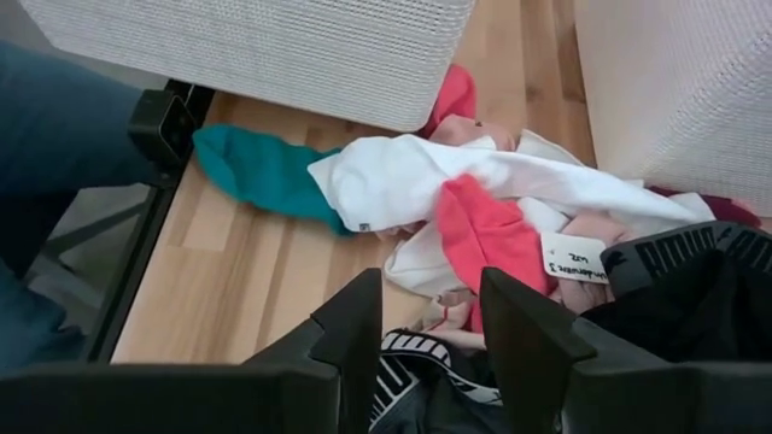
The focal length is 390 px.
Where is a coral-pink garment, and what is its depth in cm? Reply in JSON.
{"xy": [489, 236], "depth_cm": 28.3}
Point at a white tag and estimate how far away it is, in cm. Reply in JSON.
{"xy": [569, 252], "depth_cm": 27.8}
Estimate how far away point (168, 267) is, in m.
0.306
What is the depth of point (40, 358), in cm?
45.7
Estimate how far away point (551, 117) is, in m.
0.418
